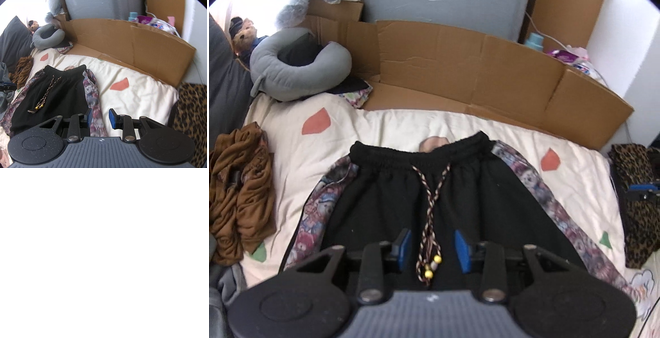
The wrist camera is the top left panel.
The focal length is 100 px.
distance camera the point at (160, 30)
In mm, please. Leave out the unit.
238
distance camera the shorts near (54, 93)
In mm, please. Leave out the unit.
373
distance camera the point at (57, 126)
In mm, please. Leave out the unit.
67
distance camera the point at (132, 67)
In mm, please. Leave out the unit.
447
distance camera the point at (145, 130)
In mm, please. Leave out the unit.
64
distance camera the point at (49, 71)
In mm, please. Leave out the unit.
484
